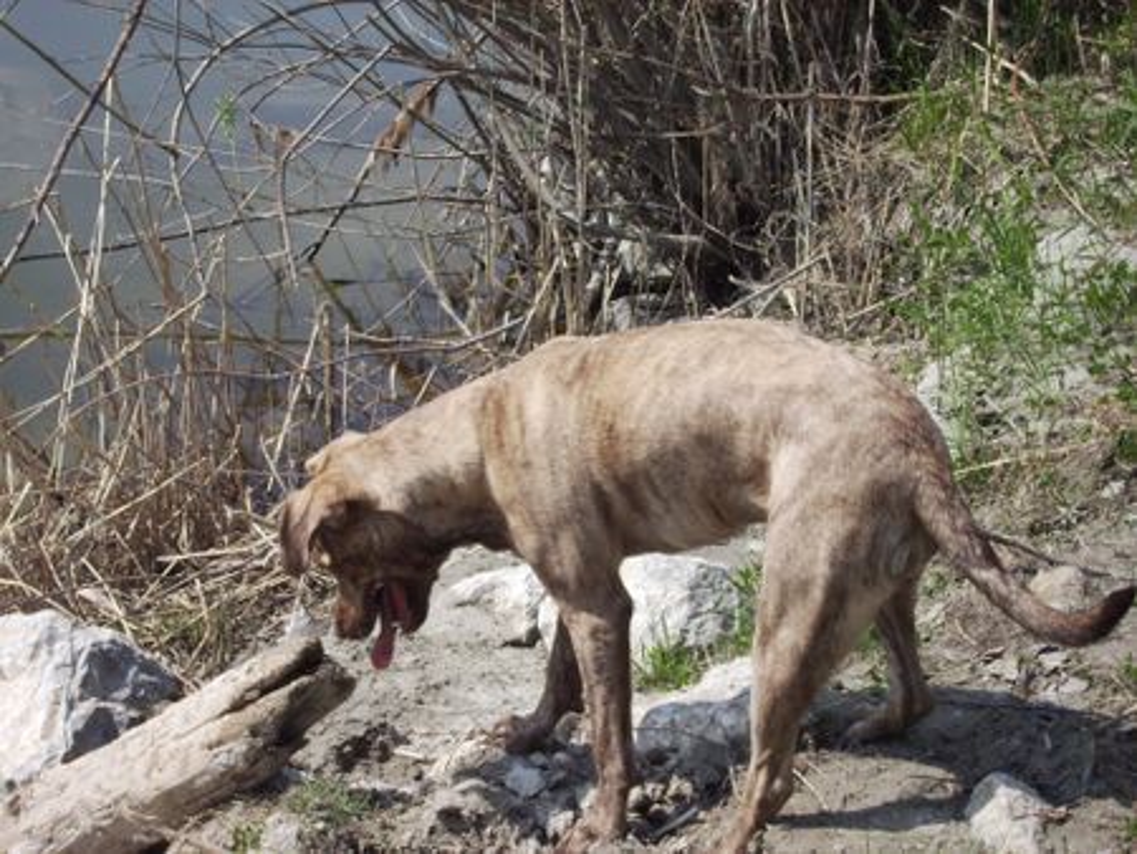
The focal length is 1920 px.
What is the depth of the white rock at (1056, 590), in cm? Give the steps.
Edge pixels: (1029, 587), (1088, 587)
True size ≈ 18.5 cm
Size in pixels = 1088 - 1029 = 59 px
Distance from the camera = focal length * true size / size in pixels = 1920 * 18.5 / 59 = 602.0 cm
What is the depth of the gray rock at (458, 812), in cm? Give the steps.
Edge pixels: (419, 815), (498, 815)
True size ≈ 22.8 cm
Size in pixels = 498 - 419 = 79 px
Distance from the camera = focal length * true size / size in pixels = 1920 * 22.8 / 79 = 554.1 cm
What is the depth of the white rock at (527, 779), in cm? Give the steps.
Edge pixels: (507, 769), (542, 790)
True size ≈ 12.5 cm
Size in pixels = sqrt((542 - 507)^2 + (790 - 769)^2) = 41 px
Distance from the camera = focal length * true size / size in pixels = 1920 * 12.5 / 41 = 585.4 cm
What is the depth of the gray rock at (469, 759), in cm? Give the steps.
Edge pixels: (427, 779), (501, 748)
True size ≈ 24.8 cm
Size in pixels = sqrt((501 - 427)^2 + (779 - 748)^2) = 80 px
Distance from the camera = focal length * true size / size in pixels = 1920 * 24.8 / 80 = 595.2 cm
